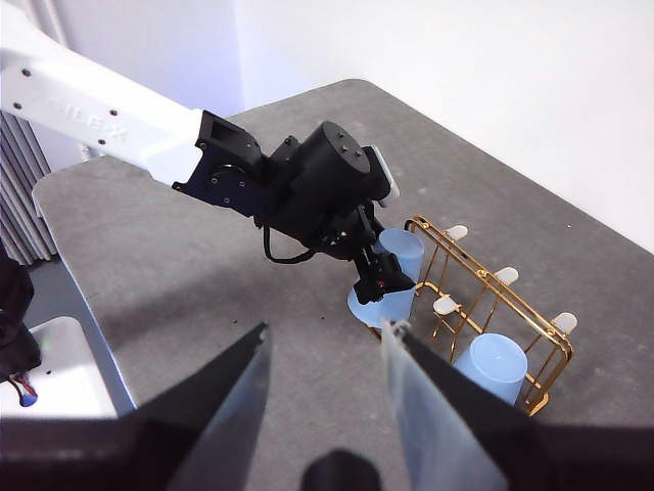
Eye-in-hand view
Needed: the hand-frame displacement taking the fingertips to the pale blue smooth-based plastic cup at column 494, row 362.
A. 0.155 meters right, 0.199 meters down, 0.274 meters forward
B. 0.155 meters right, 0.199 meters up, 0.274 meters forward
C. 0.155 meters left, 0.199 meters down, 0.274 meters forward
D. 0.155 meters left, 0.199 meters up, 0.274 meters forward
Answer:
A. 0.155 meters right, 0.199 meters down, 0.274 meters forward
